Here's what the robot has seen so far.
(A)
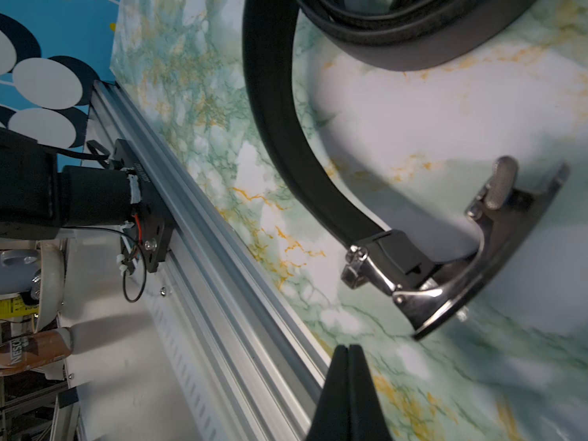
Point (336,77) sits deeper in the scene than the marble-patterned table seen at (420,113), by 3.4 centimetres.
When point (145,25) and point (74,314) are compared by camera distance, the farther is point (74,314).
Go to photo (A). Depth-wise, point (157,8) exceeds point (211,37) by 8.4 centimetres.
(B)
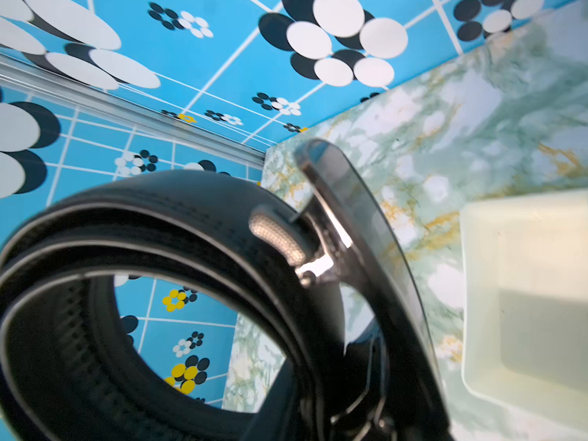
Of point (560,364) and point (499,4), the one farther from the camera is point (499,4).
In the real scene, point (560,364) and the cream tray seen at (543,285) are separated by 5.2 centimetres, point to point.
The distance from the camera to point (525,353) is 17.9 centimetres.
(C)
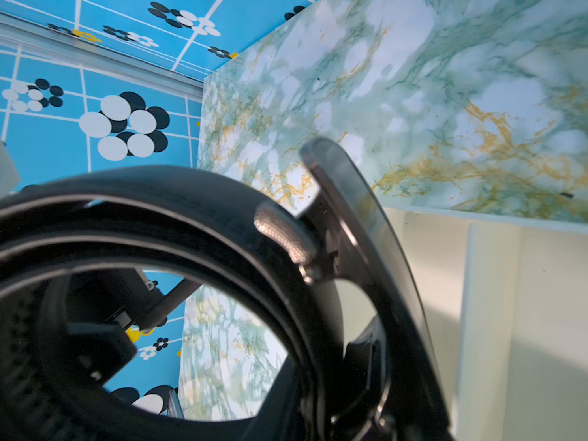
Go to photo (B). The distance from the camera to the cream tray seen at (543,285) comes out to 17.5 centimetres.
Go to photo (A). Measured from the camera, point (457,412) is 10.5 centimetres away.
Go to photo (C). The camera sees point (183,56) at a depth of 51.5 centimetres.
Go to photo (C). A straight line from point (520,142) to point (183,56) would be 55.9 centimetres long.
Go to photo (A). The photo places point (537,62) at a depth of 8.2 centimetres.
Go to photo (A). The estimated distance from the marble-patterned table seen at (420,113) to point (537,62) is 4.5 centimetres.
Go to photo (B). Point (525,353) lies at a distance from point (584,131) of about 17.0 centimetres.
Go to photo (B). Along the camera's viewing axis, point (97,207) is 8.0 centimetres out.
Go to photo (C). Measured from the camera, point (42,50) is 53.5 centimetres away.
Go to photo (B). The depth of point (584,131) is 16.8 centimetres.
